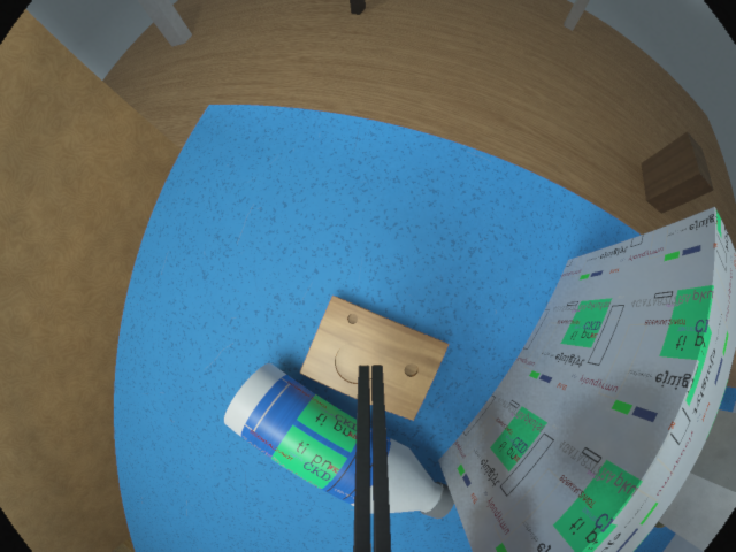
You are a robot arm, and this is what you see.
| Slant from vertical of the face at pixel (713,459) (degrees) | 0° |
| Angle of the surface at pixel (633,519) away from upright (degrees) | 90° |
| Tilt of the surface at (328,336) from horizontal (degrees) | 0° |
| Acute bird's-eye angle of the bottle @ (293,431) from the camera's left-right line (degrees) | 32° |
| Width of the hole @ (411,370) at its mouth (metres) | 0.01 meters |
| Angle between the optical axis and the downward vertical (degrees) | 8° |
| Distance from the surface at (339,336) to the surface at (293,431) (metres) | 0.07 meters |
